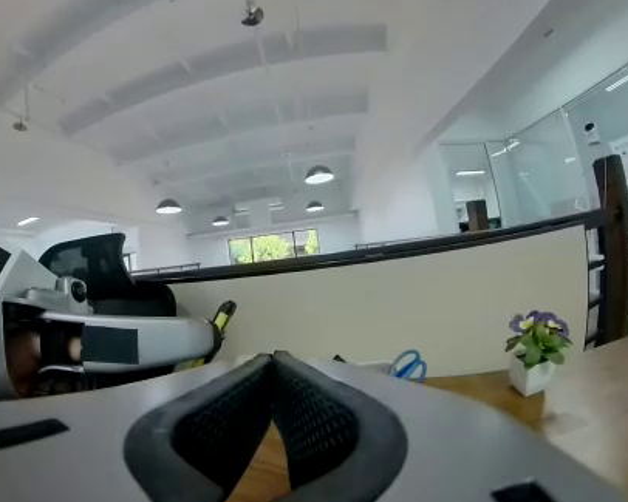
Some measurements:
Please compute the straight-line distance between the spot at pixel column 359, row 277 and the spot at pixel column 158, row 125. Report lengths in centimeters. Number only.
444.6
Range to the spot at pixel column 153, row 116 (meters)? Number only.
2.955
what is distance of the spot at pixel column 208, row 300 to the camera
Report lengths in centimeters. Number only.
60.1
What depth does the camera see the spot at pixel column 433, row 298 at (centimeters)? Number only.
61.1
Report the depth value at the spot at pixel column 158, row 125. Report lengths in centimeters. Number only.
319.8
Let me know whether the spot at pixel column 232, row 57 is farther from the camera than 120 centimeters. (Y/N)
Y
